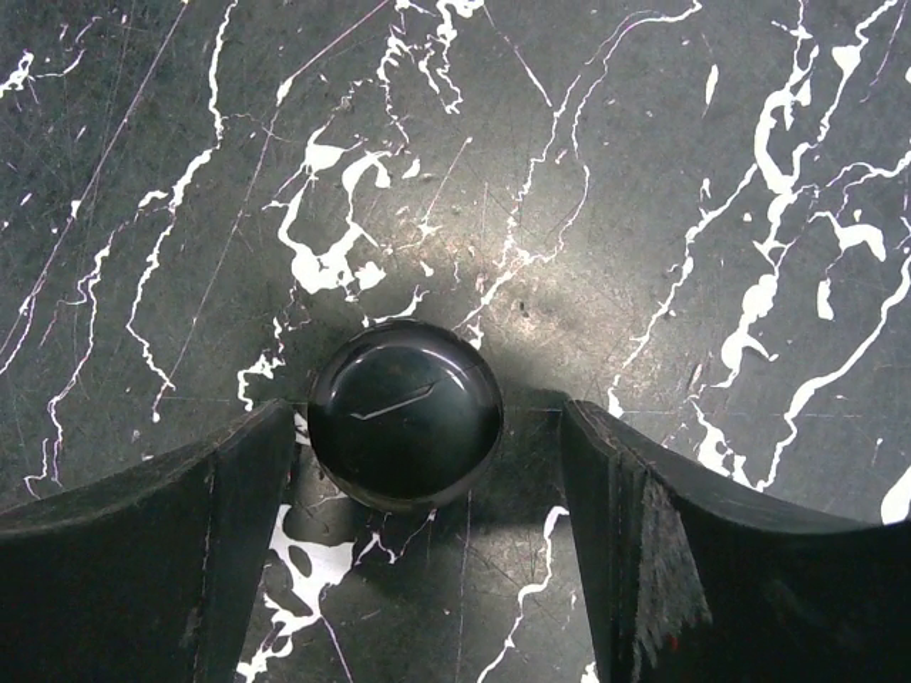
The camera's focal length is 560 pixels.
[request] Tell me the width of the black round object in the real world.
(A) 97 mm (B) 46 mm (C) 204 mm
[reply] B
